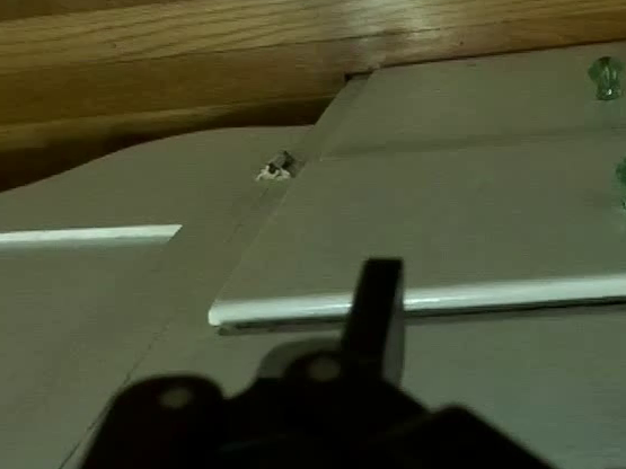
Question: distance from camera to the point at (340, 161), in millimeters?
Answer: 617

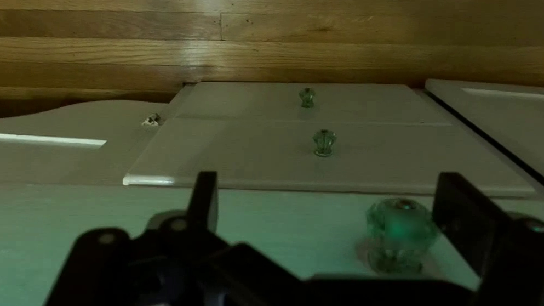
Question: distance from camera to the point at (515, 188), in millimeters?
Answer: 448

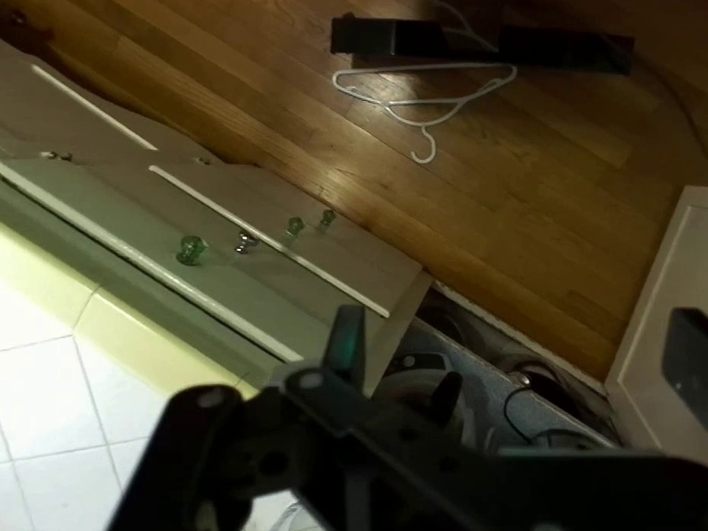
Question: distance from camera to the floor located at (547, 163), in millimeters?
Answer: 1248

